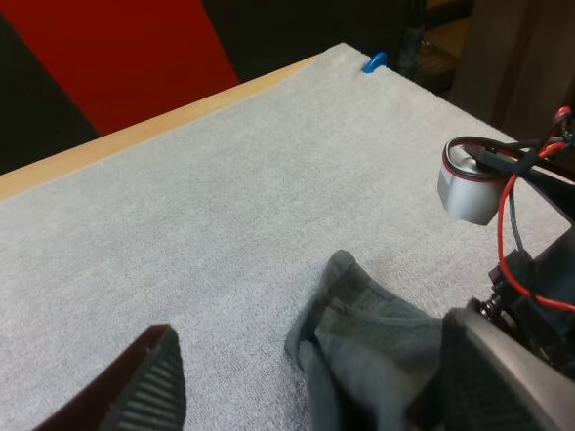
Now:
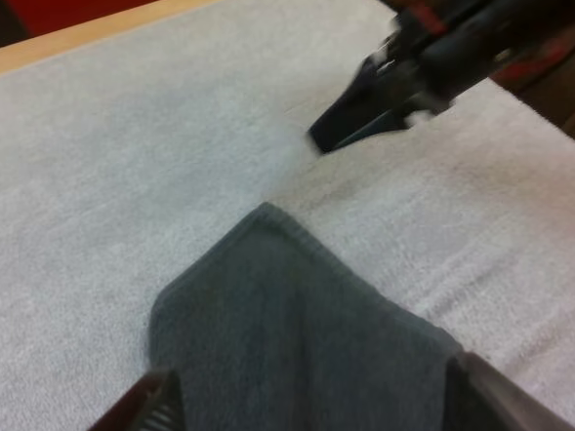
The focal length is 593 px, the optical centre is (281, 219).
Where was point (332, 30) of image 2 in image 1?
[366, 109]
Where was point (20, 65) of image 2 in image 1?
[90, 162]
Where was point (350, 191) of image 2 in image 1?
[391, 256]
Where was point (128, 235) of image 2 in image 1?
[187, 307]
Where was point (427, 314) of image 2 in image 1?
hidden
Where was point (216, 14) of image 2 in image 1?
[259, 104]
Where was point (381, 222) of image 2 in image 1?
[421, 284]
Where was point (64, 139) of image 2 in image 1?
[129, 224]
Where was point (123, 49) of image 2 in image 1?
[178, 141]
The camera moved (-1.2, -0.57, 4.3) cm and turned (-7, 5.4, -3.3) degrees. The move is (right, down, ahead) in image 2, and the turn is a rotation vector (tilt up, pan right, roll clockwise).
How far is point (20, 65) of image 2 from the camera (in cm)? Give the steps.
Same point in image 1: (90, 162)
Lens distortion: small
Without the rotation = (90, 162) rotated by (7, -5.4, 3.3) degrees = (27, 71)
Parallax in x = 27 - 20 = 7 px, too small to triangulate
Depth by eye ≈ 58.6 cm
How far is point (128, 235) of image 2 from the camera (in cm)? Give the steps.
Same point in image 1: (187, 307)
Lens distortion: small
Without the rotation = (187, 307) rotated by (7, -5.4, 3.3) degrees = (127, 228)
Parallax in y = 228 - 235 = -7 px, too small to triangulate
Depth by eye ≈ 49.0 cm
